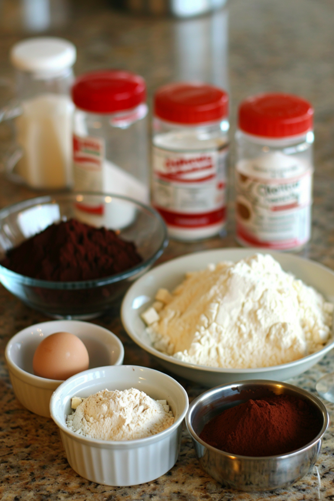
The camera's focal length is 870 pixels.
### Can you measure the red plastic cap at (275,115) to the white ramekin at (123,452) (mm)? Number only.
385

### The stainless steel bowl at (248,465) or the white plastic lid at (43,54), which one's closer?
stainless steel bowl

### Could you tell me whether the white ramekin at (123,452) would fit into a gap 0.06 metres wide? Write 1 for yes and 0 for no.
0

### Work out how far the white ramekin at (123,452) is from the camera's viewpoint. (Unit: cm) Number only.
62.8

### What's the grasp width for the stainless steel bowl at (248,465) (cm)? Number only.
9.8

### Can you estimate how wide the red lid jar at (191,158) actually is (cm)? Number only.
7.7

